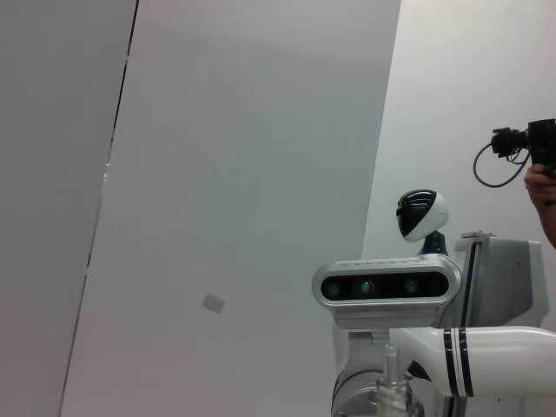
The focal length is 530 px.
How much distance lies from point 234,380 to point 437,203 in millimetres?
1454

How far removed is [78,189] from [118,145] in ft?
0.347

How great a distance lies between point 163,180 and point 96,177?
0.096m

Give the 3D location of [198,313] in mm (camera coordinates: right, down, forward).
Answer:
(-108, 151, 780)

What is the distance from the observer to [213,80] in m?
0.809

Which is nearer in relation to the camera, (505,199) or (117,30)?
(117,30)

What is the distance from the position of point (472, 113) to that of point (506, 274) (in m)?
1.298

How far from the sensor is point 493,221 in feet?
9.304

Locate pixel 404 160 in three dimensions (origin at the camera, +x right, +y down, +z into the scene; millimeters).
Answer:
(721, -277, 2896)

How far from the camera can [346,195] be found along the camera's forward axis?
77.6 cm

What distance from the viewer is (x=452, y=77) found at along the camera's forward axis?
294.0 centimetres

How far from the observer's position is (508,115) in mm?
2899

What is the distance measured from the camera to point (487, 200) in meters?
2.853

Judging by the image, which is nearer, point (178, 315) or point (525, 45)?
point (178, 315)

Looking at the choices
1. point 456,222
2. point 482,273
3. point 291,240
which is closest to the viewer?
point 291,240

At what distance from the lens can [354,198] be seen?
2.542 feet

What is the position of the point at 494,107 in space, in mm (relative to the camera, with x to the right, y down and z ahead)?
(1211, -566, 2908)

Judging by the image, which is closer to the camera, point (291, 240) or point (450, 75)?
point (291, 240)

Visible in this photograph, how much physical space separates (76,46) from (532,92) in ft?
9.207

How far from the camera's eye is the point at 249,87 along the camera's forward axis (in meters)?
0.803

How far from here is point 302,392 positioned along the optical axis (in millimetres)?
756

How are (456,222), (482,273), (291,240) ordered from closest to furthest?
(291,240) → (482,273) → (456,222)

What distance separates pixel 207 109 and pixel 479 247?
1.466 m
